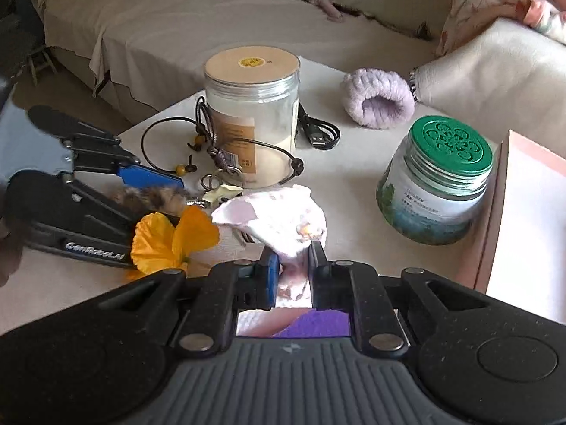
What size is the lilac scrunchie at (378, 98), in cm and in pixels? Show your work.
Actual size ≈ 6.6 cm
Edges: (377, 130), (381, 70)
Size in the image = sqrt((381 - 377)^2 + (130 - 70)^2) = 60 px
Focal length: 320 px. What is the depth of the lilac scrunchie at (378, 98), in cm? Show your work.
Depth = focal length * actual size / size in the image = 320 * 6.6 / 60 = 35.2 cm
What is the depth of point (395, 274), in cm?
21.7
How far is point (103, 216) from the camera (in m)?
0.16
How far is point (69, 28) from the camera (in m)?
1.08
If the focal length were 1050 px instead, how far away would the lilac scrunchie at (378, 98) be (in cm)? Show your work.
Depth = focal length * actual size / size in the image = 1050 * 6.6 / 60 = 115.5 cm
